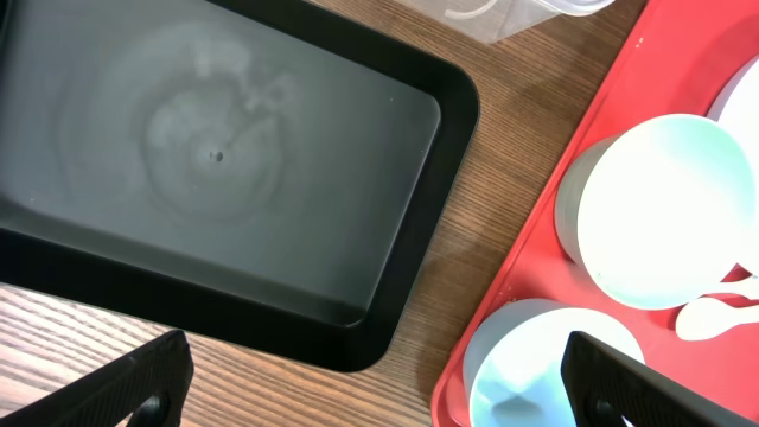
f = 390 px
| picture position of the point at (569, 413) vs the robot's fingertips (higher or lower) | Lower |
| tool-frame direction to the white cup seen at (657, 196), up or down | Down |
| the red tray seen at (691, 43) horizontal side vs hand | Right |
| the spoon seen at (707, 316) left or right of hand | Right |
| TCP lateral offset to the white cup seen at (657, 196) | Right: 0.199 metres |
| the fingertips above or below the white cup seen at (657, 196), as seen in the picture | Below |
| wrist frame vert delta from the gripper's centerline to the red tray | Up: 0.063 metres |
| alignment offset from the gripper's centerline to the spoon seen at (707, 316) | Right: 0.252 metres; down: 0.127 metres |
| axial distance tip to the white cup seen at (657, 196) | 0.180 metres |
